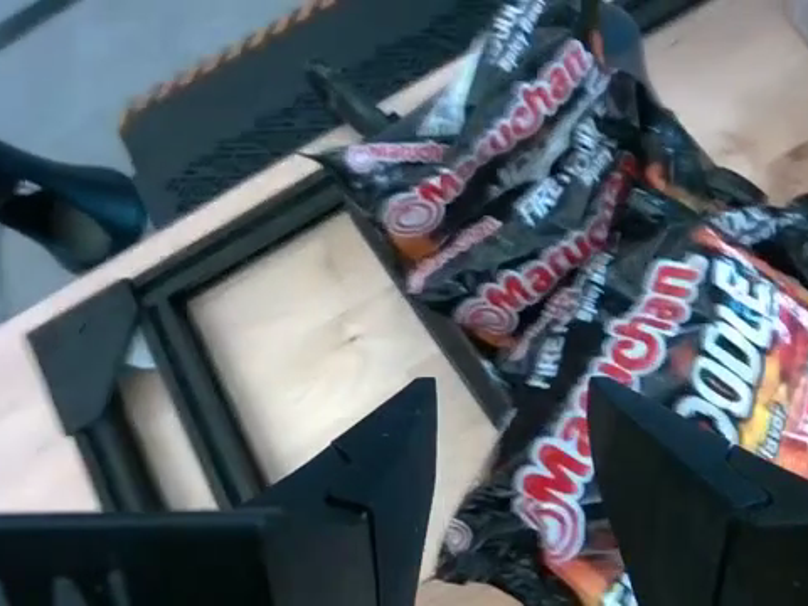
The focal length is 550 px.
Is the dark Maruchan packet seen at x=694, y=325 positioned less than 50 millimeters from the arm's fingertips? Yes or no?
No
